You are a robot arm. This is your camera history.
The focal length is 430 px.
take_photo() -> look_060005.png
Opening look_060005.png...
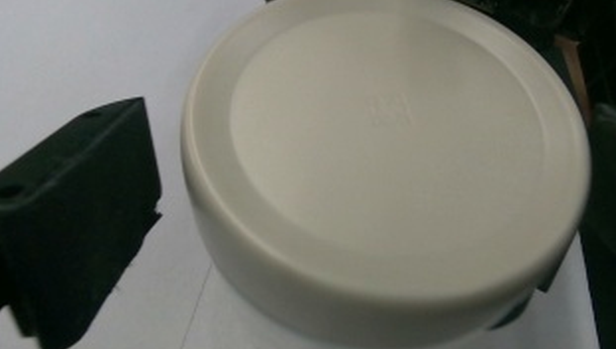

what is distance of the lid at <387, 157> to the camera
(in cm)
roughly 7.2 centimetres
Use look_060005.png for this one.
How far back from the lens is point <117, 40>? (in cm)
roughly 31.5 centimetres
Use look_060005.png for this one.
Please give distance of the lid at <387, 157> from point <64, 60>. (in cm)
roughly 30.1 centimetres
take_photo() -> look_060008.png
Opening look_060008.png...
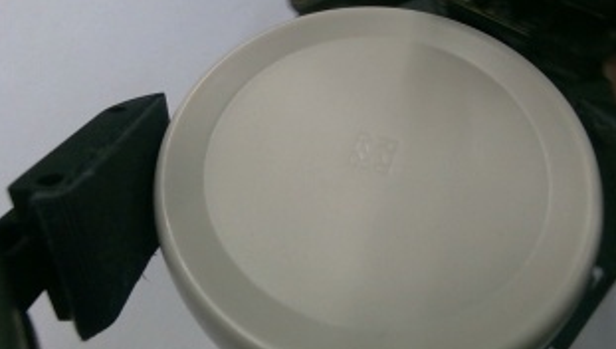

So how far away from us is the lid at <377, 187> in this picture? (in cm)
roughly 7.5 centimetres
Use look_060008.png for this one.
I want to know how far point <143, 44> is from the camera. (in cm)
roughly 32.0 centimetres
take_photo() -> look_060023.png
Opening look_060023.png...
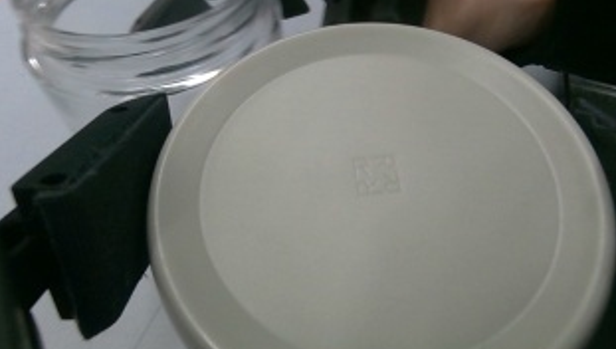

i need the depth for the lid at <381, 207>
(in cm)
roughly 7.2 centimetres
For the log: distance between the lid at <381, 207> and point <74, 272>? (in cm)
roughly 4.9 centimetres
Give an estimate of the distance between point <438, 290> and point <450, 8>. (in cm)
roughly 14.3 centimetres
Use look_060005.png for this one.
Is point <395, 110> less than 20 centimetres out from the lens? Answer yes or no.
yes
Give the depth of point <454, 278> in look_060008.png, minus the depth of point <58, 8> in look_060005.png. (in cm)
-26.4 centimetres
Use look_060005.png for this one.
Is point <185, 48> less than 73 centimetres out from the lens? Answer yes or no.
yes
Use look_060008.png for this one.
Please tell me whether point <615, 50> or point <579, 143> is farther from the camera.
point <615, 50>
